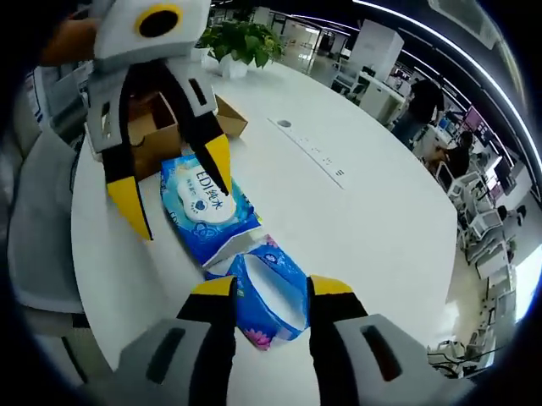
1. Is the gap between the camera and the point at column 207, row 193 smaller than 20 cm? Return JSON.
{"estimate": false}
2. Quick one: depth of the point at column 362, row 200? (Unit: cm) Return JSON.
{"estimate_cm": 36.5}
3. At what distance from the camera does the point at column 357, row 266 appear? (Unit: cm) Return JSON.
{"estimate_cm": 27.1}
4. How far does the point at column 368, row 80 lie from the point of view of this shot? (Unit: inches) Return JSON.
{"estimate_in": 86.0}
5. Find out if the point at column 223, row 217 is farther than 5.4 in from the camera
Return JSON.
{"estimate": true}
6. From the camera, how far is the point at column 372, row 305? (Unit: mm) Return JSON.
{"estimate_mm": 230}
